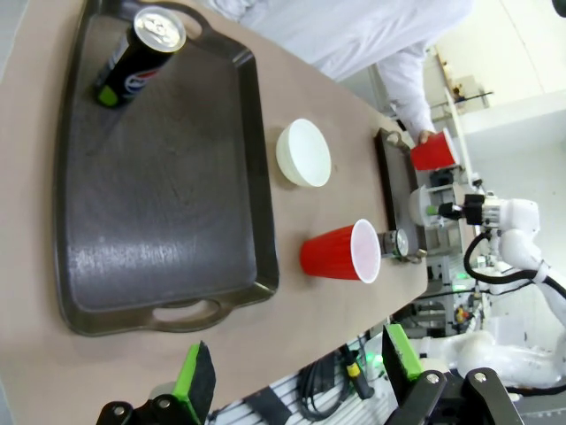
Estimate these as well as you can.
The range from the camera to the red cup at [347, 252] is 45.1 cm.
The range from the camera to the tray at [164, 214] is 33.8 cm.
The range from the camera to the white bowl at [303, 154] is 49.0 cm.
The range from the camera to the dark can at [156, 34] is 22.2 cm.
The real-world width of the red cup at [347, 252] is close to 7.7 cm.
